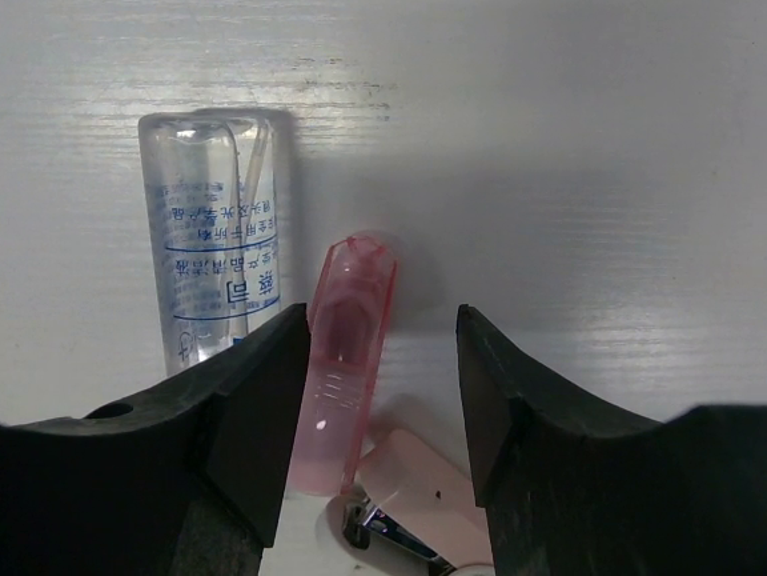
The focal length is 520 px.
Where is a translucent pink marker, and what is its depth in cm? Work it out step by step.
Pixel: (350, 308)
Edge pixels: (318, 493), (362, 234)
Apparent size = √((362 − 318)² + (493 − 234)²) = 263 px
Real size ≈ 8.2 cm
Distance from the camera = focal length × real size ÷ apparent size = 520 × 8.2 ÷ 263 = 16.2 cm
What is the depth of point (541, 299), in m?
0.158
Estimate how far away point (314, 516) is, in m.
0.180
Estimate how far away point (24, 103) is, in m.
0.142
